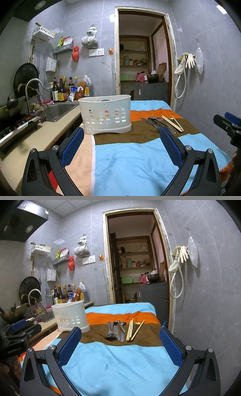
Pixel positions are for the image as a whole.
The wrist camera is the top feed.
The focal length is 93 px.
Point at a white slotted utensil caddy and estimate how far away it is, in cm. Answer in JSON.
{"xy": [106, 114], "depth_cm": 29.6}
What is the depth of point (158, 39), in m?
1.522
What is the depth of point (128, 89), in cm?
225.0
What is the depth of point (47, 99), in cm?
76.8
